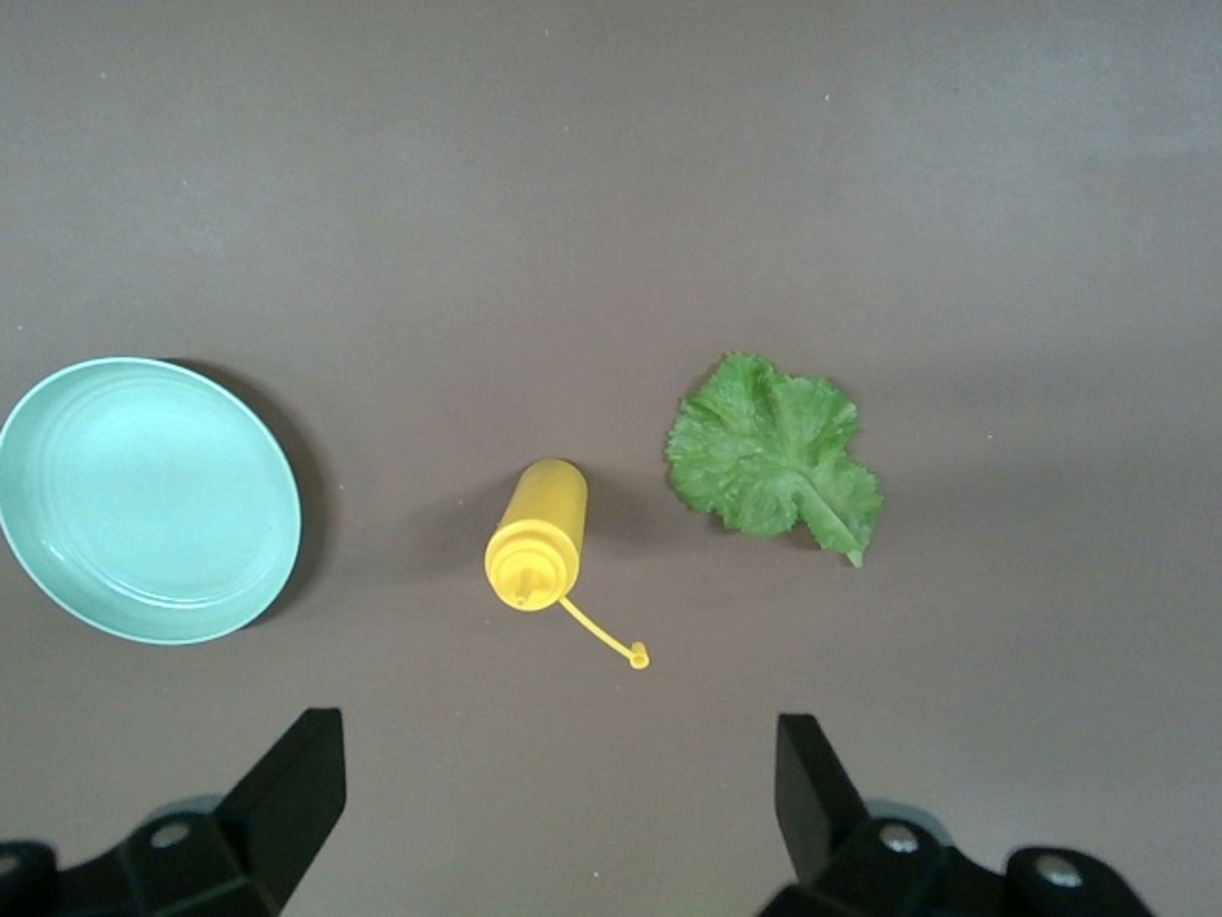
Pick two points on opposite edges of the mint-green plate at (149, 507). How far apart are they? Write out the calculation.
True span ≈ 19.3 cm
Edges: (150, 360), (150, 640)
Apparent span = 640 − 360 = 280 px
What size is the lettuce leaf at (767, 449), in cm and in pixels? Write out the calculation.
True span ≈ 14.5 cm
Edges: (676, 419), (877, 486)
Apparent span = √((877 − 676)² + (486 − 419)²) = 212 px
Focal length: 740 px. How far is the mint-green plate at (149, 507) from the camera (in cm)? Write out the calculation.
Depth = focal length × true span ÷ apparent span = 740 × 19.3 ÷ 280 = 51.0 cm
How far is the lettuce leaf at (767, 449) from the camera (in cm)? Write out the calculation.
Depth = focal length × true span ÷ apparent span = 740 × 14.5 ÷ 212 = 50.6 cm
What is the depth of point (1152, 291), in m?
0.47
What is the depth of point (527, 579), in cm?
35.7
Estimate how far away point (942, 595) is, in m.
0.53
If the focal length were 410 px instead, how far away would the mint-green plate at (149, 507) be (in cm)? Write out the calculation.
Depth = focal length × true span ÷ apparent span = 410 × 19.3 ÷ 280 = 28.3 cm
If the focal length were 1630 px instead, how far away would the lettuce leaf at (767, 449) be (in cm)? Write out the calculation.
Depth = focal length × true span ÷ apparent span = 1630 × 14.5 ÷ 212 = 111.5 cm
